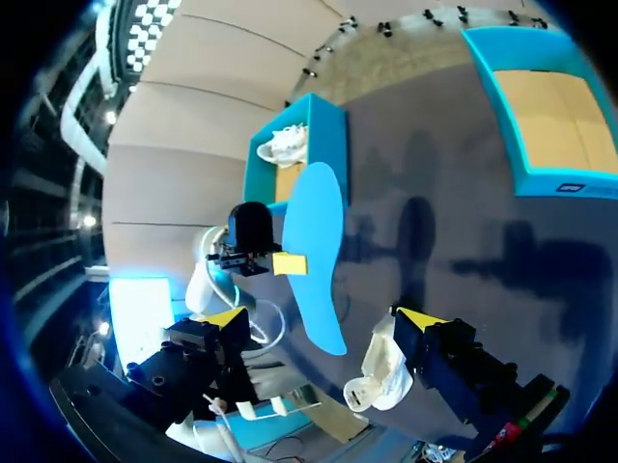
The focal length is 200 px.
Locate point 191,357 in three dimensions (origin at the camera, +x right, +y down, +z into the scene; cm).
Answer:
(-4.6, 4.2, 5.1)

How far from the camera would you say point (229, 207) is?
1.805 meters

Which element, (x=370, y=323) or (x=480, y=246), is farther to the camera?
(x=370, y=323)

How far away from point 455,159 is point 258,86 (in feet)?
7.441

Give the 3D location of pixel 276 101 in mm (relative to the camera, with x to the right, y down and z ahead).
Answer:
(-541, -1600, 1965)

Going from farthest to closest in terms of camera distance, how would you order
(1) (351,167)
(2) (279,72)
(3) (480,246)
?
(2) (279,72) → (1) (351,167) → (3) (480,246)

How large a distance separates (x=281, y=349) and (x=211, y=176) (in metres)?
1.540

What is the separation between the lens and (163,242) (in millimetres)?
1425

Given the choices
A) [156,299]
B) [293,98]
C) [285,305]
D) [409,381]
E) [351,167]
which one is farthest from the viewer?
[293,98]

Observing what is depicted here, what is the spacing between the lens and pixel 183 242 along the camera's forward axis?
1.566 meters

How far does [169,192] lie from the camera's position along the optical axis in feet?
4.448

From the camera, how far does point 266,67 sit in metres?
1.581

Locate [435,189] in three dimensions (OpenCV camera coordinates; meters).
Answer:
(0.230, -0.098, 0.363)

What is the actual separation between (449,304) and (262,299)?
0.784m

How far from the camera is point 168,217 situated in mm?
1416

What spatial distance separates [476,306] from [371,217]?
31.4 centimetres

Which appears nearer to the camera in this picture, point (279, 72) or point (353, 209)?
point (353, 209)

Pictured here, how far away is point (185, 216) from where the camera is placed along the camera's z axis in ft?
5.028

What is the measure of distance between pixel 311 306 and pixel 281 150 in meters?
0.511

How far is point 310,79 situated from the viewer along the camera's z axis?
1.880m

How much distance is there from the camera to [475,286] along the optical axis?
296mm

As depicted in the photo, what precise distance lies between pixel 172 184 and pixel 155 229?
0.423 metres

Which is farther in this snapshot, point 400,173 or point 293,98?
point 293,98
